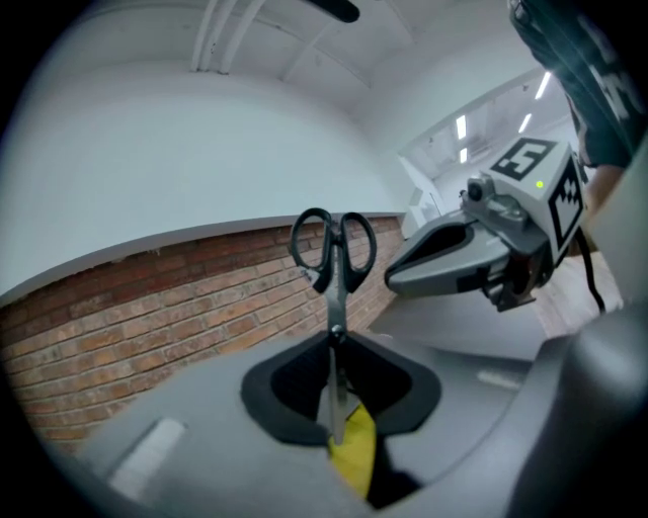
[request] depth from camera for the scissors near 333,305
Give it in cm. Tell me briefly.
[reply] Relative to the camera, the scissors near 333,305 sits at a depth of 11.0 centimeters.
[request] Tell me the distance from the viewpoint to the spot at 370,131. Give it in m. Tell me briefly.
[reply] The distance from the camera to the spot at 370,131 is 1.661 meters.
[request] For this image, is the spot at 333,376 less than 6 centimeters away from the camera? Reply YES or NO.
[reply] NO
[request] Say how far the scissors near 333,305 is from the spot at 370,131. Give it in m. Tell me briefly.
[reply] The spot at 370,131 lies at a distance from the scissors near 333,305 of about 2.371 meters.
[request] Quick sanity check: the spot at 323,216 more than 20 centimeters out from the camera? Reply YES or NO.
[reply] NO
